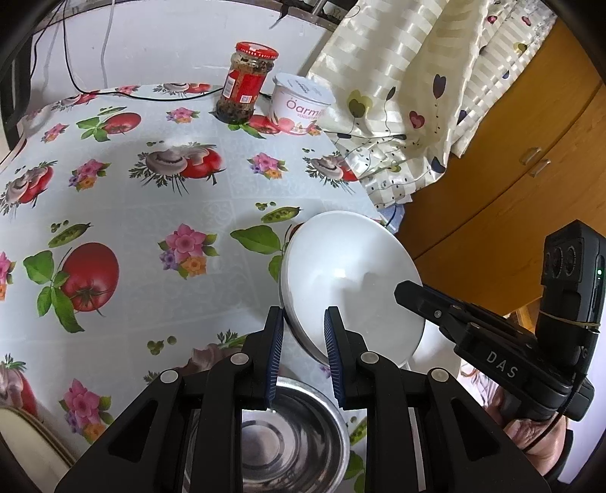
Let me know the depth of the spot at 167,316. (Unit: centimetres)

16.4 cm

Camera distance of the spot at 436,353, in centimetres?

22.9 cm

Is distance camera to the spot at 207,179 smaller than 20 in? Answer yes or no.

Yes

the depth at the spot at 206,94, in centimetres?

34.2 cm

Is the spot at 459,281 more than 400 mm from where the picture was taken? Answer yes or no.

Yes

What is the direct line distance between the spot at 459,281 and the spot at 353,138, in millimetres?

694 mm

